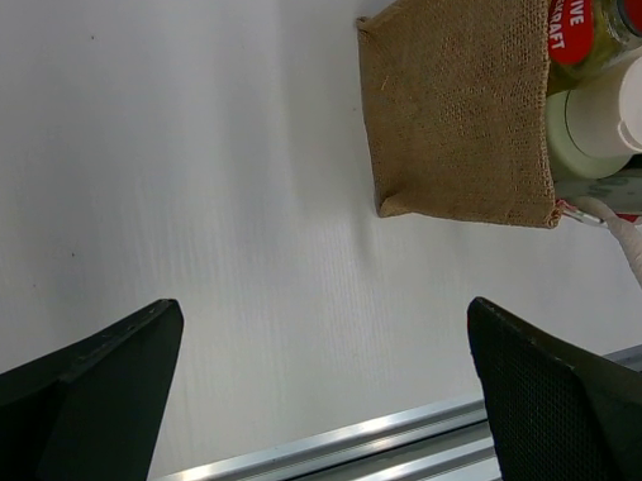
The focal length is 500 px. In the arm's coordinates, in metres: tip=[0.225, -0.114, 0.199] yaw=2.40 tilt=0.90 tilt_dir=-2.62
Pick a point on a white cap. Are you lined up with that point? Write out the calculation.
White cap: pixel (635, 108)
Going straight down, the gripper lands at: (224, 269)
Gap right in the image ≈ 0.169 m
Gap up in the image ≈ 0.082 m
Image right, in the arm's axes = (cos(yaw), sin(yaw)) = (cos(2.40), sin(2.40)) = (-0.737, 0.675)
Image up, in the arm's axes = (-sin(yaw), cos(yaw)) = (-0.675, -0.737)
Move = gap right · image right + gap up · image up = 0.169 · (-0.737, 0.675) + 0.082 · (-0.675, -0.737) = (-0.180, 0.054) m
Goal = tip + move = (0.225, -0.114) + (-0.180, 0.054) = (0.045, -0.060) m
Length of the move = √((-0.180)² + 0.054²) = 0.188 m
Lined up (within 0.02 m)? 0.188 ≥ 0.02, so no
